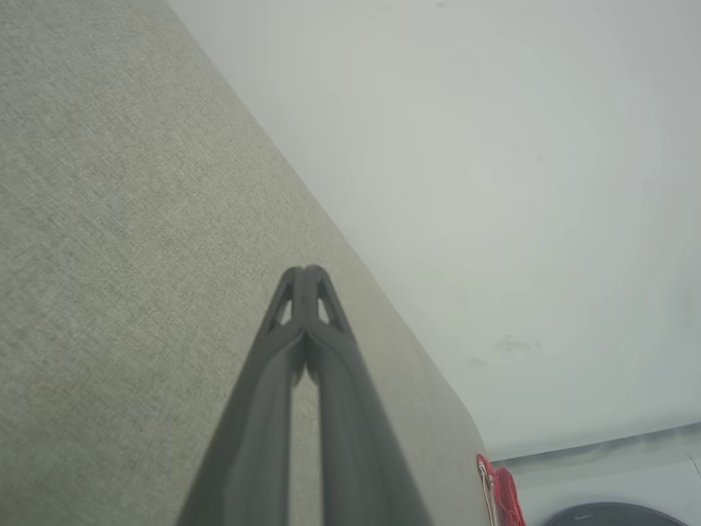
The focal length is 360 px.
depth reading for the spot at <429, 340>: 90.7 centimeters
depth reading for the garment at <501, 493>: 56.8 centimeters
depth reading for the spot at <68, 225>: 15.8 centimeters
depth reading for the spot at <642, 275>: 74.7 centimeters
